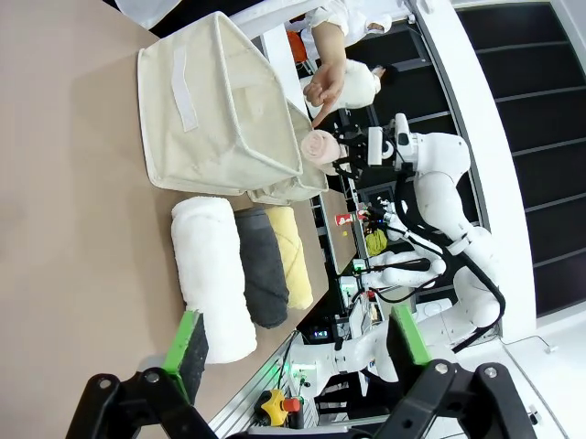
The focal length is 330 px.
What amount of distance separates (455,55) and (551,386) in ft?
12.722

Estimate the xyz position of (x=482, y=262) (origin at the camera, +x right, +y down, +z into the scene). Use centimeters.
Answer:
(46.3, 9.1, 71.7)

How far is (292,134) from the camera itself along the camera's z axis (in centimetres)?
62.9

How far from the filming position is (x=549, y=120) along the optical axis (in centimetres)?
310.4

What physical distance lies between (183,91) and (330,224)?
199.6 cm

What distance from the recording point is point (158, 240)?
39.1 cm

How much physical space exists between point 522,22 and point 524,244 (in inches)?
115.82

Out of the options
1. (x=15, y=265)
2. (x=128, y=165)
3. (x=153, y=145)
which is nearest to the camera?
(x=15, y=265)

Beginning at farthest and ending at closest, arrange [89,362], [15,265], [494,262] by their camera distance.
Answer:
[494,262] > [89,362] > [15,265]

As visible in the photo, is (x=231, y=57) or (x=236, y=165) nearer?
(x=236, y=165)

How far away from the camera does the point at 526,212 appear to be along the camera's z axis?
10.914ft

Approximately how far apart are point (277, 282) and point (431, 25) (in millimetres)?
4227

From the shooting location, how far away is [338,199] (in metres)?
2.849

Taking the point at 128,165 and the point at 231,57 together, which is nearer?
the point at 128,165

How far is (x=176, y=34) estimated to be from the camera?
1.273 feet

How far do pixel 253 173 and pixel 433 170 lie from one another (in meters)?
0.418

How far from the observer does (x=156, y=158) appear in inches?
15.61

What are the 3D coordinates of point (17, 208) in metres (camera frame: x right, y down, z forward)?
(-0.229, -0.013, 0.209)

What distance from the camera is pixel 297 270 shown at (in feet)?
2.278

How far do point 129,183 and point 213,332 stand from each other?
20.3 cm

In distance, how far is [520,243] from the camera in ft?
11.038

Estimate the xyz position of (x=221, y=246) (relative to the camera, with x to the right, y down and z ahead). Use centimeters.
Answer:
(-8.6, 2.6, 39.5)
